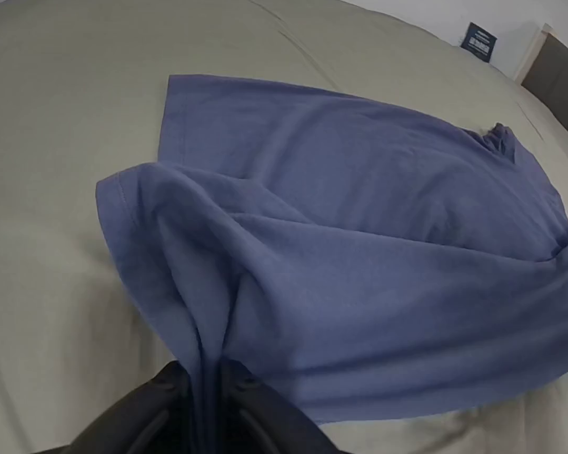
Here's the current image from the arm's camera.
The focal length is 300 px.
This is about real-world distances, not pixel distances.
Point (268, 54) lies at a distance from point (39, 414) of about 444 mm.
The picture puts point (237, 128) at a depth of 251 mm.
Measured in 3D, the distance from point (8, 102) to point (246, 80) is 278 mm.
